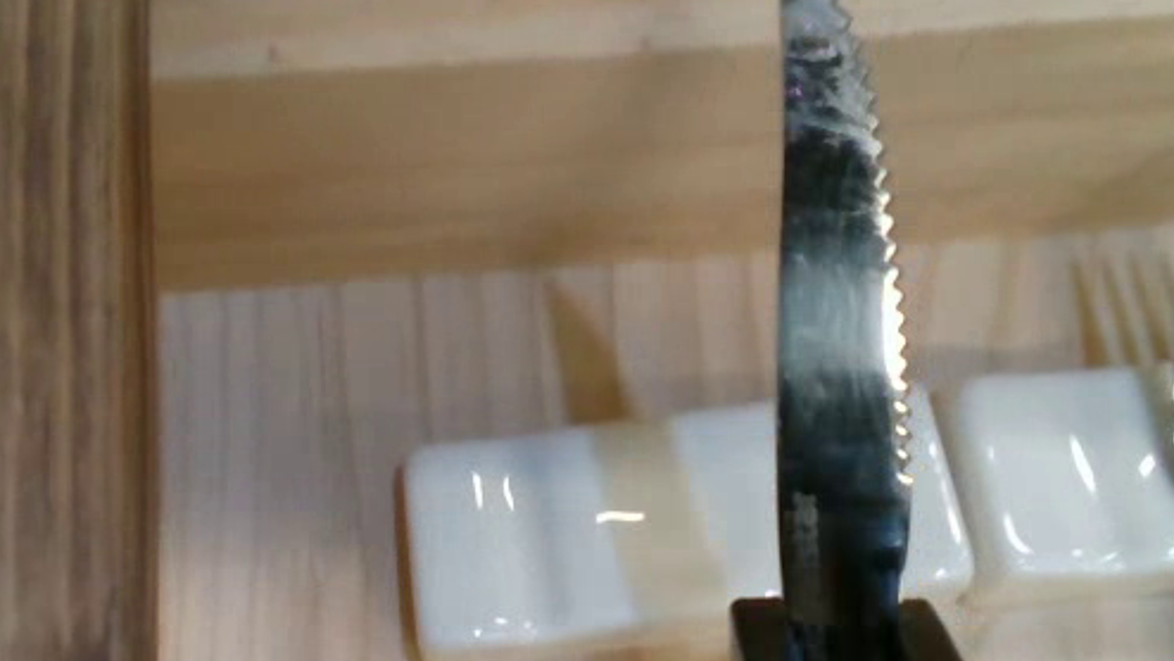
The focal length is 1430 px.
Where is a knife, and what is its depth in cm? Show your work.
Position in the image: (842, 410)
Edges: (777, 372), (903, 371)
Size in pixels = √((903 - 777)² + (372 - 371)²) = 126 px
Real size ≈ 1.4 cm
Distance = focal length · real size / size in pixels = 1430 · 1.4 / 126 = 15.9 cm
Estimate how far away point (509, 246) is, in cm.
29.2
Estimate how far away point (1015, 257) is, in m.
0.31
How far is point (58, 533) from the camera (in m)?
0.18
